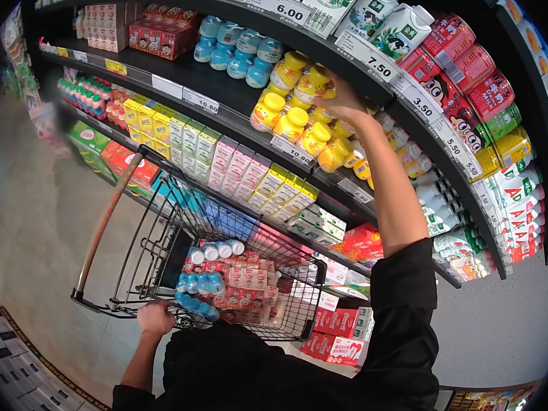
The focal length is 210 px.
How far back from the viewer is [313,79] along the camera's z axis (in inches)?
13.76

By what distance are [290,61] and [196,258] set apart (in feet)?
2.214

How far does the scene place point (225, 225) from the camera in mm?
853

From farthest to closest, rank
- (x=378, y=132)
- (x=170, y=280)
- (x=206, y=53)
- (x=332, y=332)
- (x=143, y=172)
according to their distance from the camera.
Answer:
(x=332, y=332) > (x=143, y=172) > (x=170, y=280) > (x=206, y=53) > (x=378, y=132)

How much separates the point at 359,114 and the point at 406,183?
0.129m

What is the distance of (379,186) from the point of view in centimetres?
27.8

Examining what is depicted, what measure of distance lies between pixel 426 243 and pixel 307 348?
1.283m

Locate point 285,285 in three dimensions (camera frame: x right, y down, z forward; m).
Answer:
(0.076, 0.529, 1.321)

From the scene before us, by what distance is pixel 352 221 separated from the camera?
2.442 feet

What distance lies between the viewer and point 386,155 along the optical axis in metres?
0.269

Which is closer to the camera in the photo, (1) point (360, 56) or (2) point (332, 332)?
(1) point (360, 56)

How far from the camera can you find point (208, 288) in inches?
27.28

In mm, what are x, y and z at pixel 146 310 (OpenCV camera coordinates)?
(-325, 268, 415)

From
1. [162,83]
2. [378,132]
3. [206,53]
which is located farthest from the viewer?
[206,53]

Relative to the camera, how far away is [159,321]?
16.07 inches

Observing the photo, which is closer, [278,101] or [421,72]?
[421,72]

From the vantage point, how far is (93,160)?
84.5 cm

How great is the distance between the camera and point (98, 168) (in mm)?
893

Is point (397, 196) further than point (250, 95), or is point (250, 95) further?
point (250, 95)

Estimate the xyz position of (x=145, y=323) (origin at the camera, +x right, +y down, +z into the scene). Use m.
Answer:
(-0.320, 0.296, 0.391)

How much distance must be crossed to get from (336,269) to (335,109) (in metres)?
0.856

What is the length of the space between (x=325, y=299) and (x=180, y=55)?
1358 millimetres

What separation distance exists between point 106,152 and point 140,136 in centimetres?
38.4
